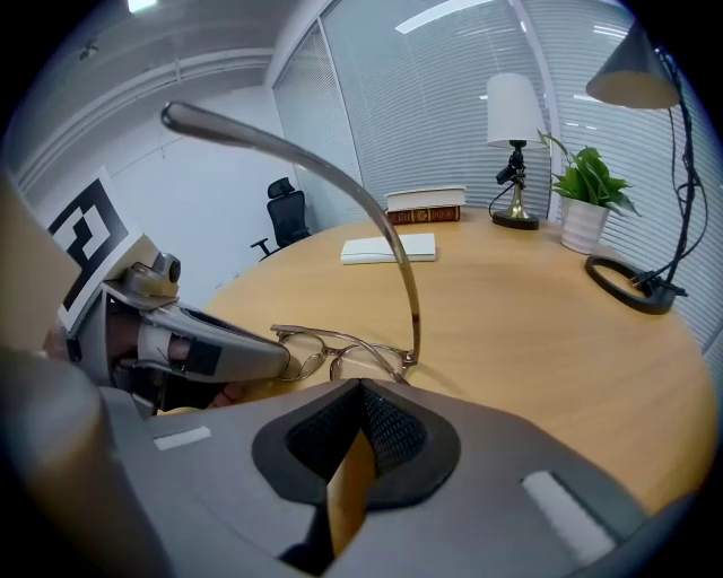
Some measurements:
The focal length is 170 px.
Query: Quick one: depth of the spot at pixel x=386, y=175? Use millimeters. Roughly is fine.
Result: around 916 millimeters
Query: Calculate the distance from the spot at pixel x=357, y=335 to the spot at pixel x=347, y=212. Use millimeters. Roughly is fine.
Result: around 1463 millimeters
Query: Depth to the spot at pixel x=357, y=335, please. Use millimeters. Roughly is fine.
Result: around 159 millimeters
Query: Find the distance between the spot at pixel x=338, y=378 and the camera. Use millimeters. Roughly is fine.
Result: around 130 millimeters
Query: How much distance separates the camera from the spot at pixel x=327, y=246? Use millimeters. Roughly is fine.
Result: around 446 millimeters
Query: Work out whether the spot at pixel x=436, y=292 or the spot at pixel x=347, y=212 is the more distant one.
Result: the spot at pixel x=347, y=212
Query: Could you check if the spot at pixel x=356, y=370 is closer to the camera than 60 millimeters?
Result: no
